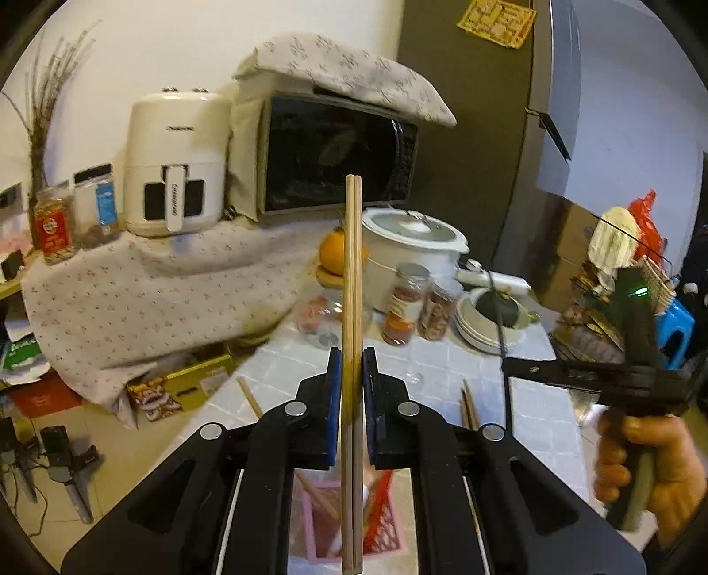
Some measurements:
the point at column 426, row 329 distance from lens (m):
0.518
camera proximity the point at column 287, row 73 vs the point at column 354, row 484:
point at column 354, row 484
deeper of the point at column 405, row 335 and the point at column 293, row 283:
point at column 293, row 283
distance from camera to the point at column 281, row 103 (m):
0.404
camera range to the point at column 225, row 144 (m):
0.481
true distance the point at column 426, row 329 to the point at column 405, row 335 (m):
0.059
